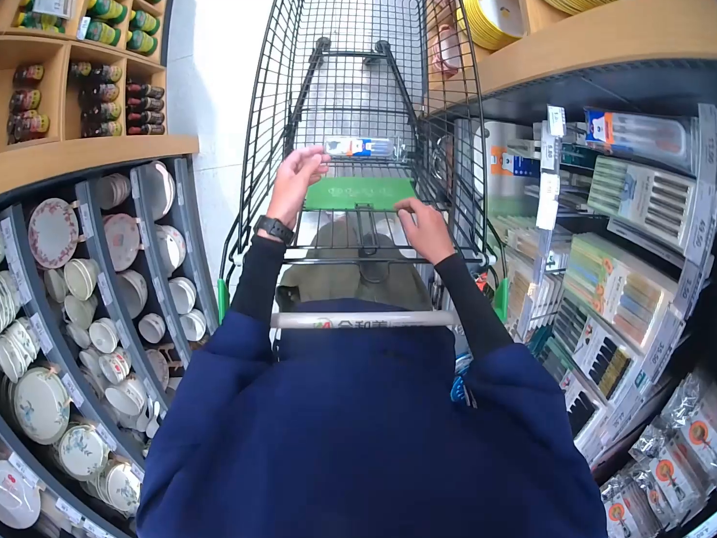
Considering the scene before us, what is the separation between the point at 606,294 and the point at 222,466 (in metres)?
0.603

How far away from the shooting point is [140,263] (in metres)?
0.986

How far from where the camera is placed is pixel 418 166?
927mm

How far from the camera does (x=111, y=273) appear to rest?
2.375 feet

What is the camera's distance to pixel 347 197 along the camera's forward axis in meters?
0.686

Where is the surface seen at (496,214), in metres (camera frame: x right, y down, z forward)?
(0.474, -0.190, 0.940)

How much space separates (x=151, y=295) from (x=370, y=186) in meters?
0.994

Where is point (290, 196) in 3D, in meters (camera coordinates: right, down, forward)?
(-0.096, -0.103, 0.411)

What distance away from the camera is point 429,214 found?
18.52 inches

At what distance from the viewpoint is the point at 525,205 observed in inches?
37.64

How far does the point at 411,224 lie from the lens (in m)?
0.486

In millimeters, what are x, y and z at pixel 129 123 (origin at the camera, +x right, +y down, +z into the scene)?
(-967, -632, 877)

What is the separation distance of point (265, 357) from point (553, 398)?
39.9 cm

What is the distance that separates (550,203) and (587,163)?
0.601 feet

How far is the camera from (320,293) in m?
0.650

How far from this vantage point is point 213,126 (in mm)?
1153

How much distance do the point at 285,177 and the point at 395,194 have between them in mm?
349

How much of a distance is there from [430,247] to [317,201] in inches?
12.46
